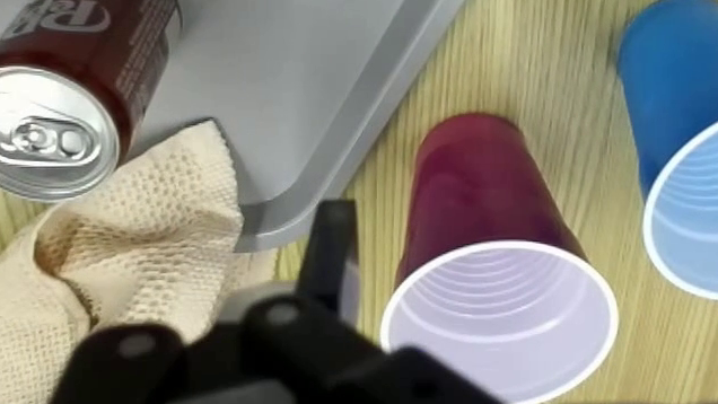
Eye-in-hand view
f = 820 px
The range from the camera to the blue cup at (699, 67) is 29.9cm.
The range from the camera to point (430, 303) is 37.0cm.
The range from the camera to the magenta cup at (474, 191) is 33.5cm.
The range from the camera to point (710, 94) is 27.9cm.
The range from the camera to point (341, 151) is 39.7cm.
